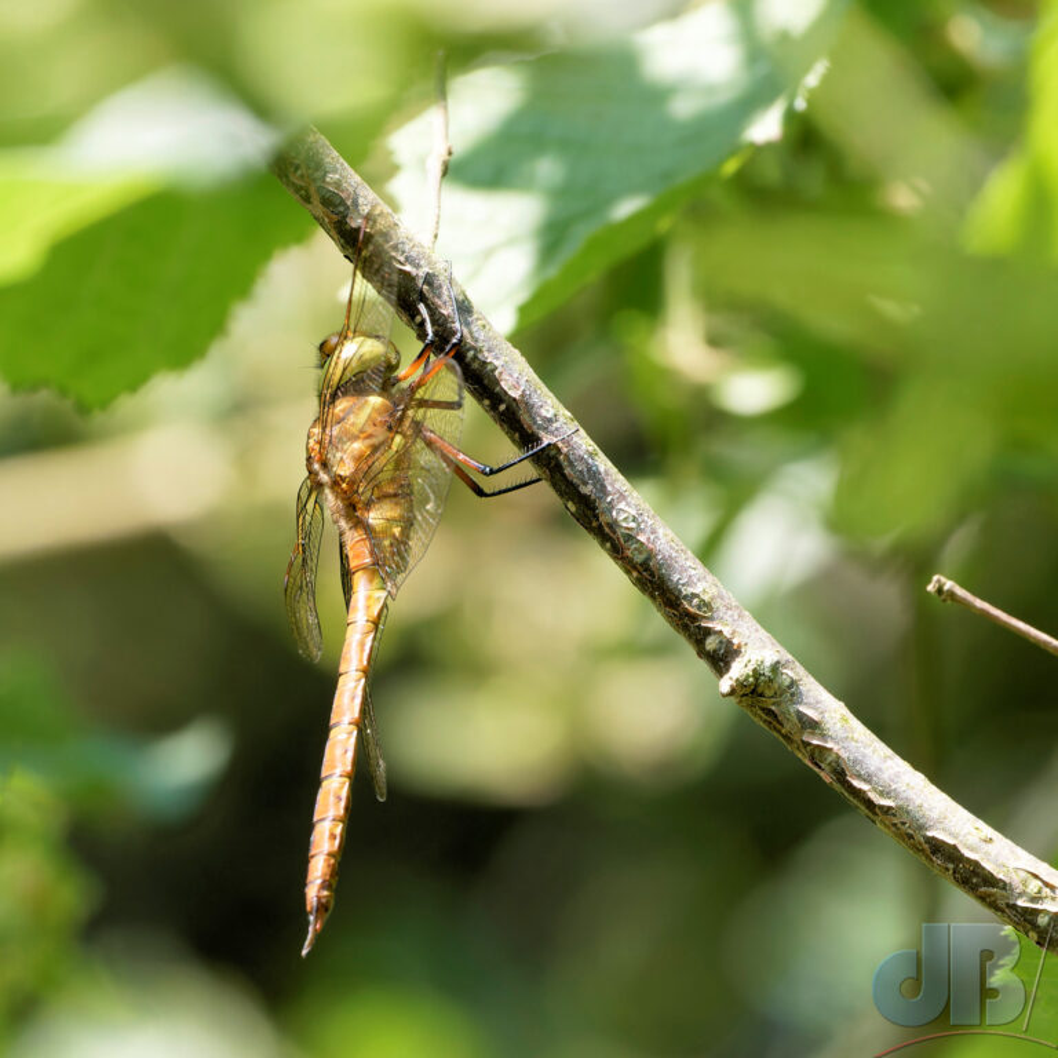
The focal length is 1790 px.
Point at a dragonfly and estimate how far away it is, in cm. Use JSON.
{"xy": [372, 520], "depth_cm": 18.1}
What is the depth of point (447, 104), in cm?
15.3
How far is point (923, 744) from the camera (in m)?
0.182
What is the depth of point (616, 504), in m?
0.129
